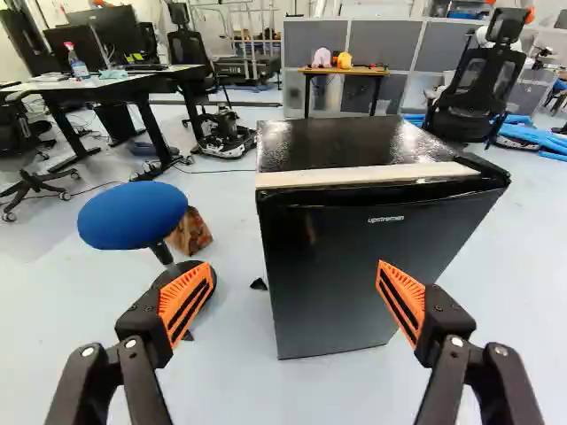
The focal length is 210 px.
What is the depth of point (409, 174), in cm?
38.4
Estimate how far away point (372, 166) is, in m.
0.408
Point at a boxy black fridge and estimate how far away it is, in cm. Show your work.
Location: (341, 239)
Edge pixels: (262, 242), (482, 220)
Apparent size = √((482 - 262)² + (242 - 220)²) = 221 px
Actual size ≈ 44.8 cm
Depth = focal length × actual size / apparent size = 210 × 44.8 / 221 = 42.6 cm
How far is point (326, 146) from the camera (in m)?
0.478
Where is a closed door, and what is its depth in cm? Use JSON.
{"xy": [329, 292], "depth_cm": 53.3}
